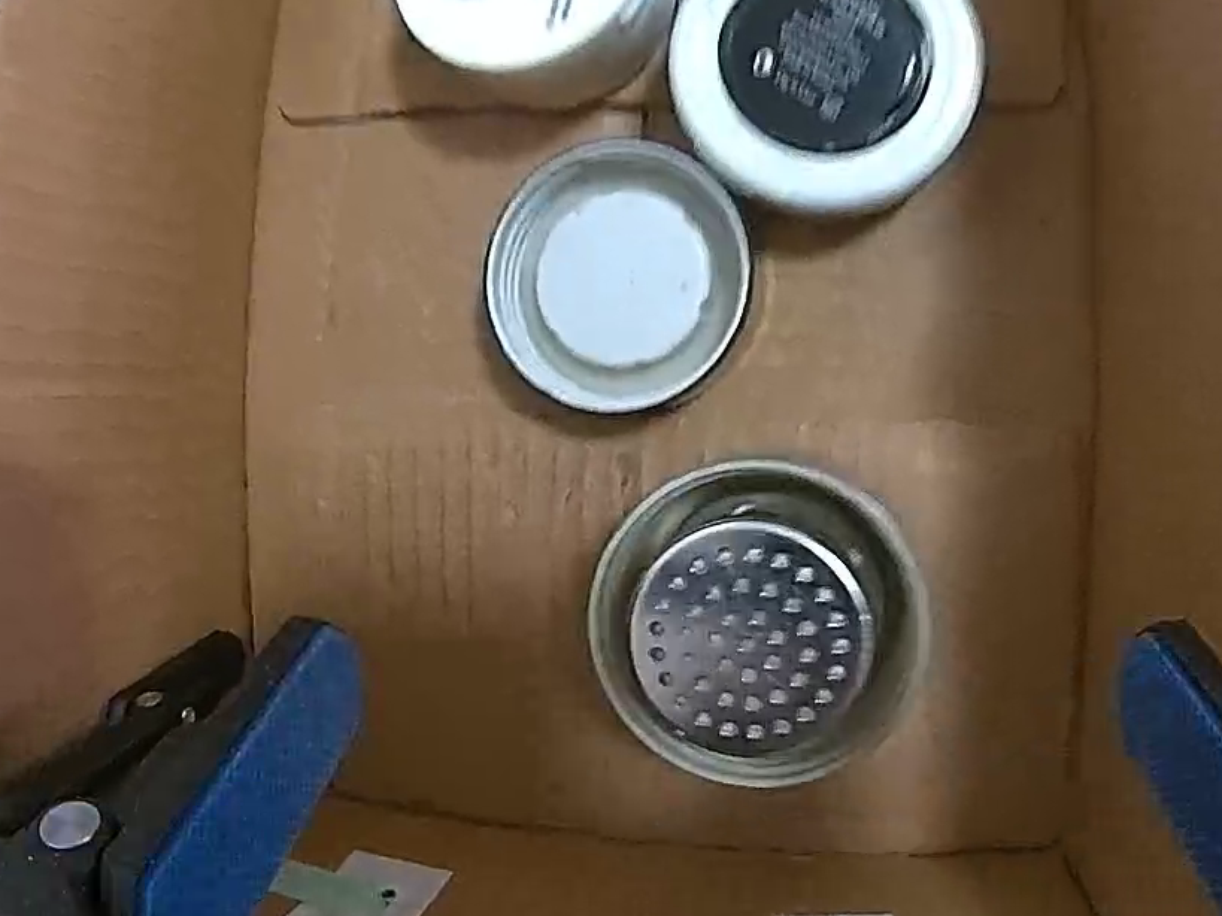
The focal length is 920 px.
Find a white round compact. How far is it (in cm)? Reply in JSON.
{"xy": [828, 46], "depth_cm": 20.2}
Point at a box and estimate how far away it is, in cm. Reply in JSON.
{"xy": [232, 382], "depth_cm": 23.9}
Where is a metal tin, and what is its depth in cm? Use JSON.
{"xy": [761, 612], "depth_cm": 17.0}
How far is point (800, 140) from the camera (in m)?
0.203
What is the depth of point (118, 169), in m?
0.189
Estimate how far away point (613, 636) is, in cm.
18.2
